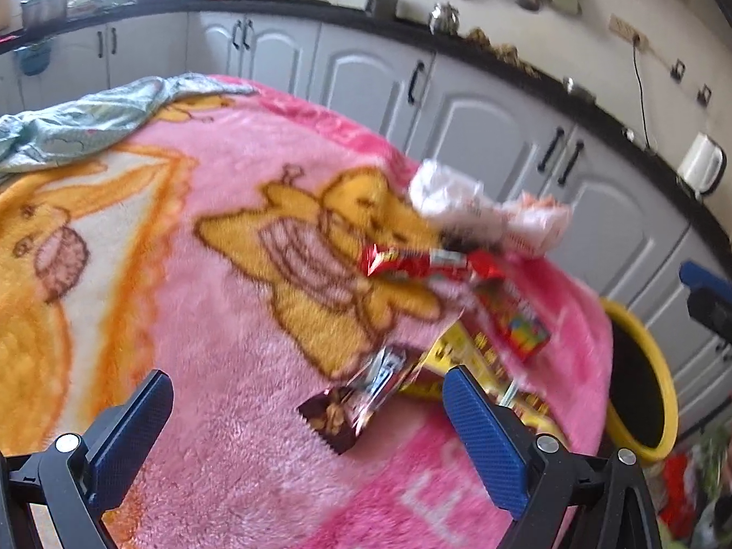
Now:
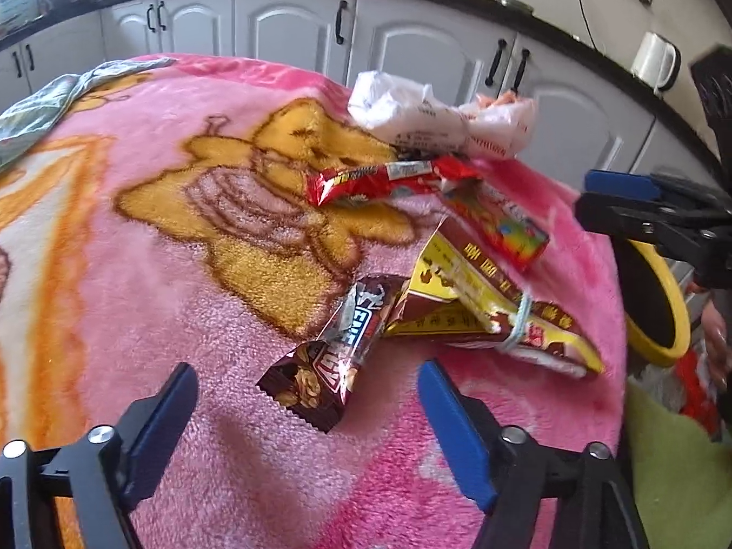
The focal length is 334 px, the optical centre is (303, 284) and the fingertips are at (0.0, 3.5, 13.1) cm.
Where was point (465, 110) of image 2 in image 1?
[507, 209]
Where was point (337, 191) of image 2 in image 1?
[386, 266]
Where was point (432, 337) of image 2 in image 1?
[433, 401]
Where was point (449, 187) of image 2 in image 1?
[476, 282]
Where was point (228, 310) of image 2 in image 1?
[282, 345]
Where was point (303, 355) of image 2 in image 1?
[335, 393]
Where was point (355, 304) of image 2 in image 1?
[382, 363]
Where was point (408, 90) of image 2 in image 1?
[463, 186]
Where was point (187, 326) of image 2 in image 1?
[247, 351]
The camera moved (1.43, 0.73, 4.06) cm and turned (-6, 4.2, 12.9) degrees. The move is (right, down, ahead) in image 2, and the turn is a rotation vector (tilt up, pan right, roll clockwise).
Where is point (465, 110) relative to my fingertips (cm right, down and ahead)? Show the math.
Same point in image 1: (507, 209)
Lens distortion: too large to triangulate
Estimated depth ≈ 22.3 cm
Right of the camera ≈ 13.2 cm
Down from the camera ≈ -14.2 cm
Offset = (right, down, depth) − fingertips = (13.2, -14.2, 22.3) − (0.0, 3.5, 13.1) = (13.2, -17.7, 9.2) cm
Between the fingers? no
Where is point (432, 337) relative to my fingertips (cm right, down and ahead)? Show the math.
Same point in image 1: (433, 401)
Lens distortion: too large to triangulate
Estimated depth ≈ 13.5 cm
Right of the camera ≈ 5.5 cm
Down from the camera ≈ 2.3 cm
Offset = (right, down, depth) − fingertips = (5.5, 2.3, 13.5) − (0.0, 3.5, 13.1) = (5.5, -1.2, 0.4) cm
Between the fingers? no
